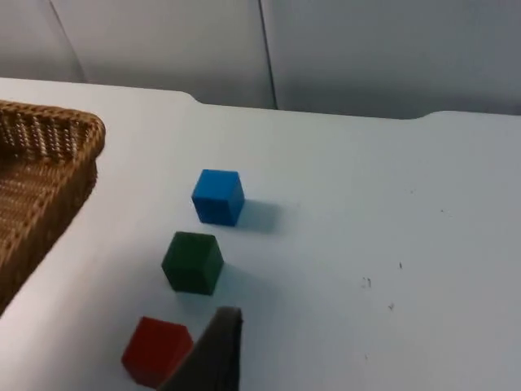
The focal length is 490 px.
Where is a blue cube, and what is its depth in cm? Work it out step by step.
Pixel: (217, 196)
Opposite edges: (215, 224), (221, 170)
Span in the image = √((221 - 215)² + (224 - 170)²) = 54 px
Actual span ≈ 7.2 cm
Depth = focal length × actual span / span in the image = 490 × 7.2 / 54 = 65.3 cm
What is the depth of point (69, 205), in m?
0.434
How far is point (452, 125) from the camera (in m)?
0.727
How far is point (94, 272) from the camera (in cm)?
62.7
